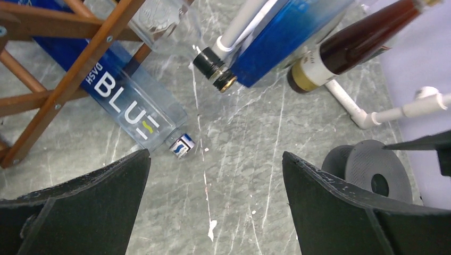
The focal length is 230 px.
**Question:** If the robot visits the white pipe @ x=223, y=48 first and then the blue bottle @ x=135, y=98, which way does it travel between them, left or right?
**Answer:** left

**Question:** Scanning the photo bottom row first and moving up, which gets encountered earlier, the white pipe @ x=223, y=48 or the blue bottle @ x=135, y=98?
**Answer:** the blue bottle

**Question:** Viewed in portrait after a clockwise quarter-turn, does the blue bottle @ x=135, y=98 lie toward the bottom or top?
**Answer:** top

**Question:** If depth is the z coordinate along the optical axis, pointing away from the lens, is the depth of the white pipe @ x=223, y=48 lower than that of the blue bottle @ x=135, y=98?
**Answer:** no

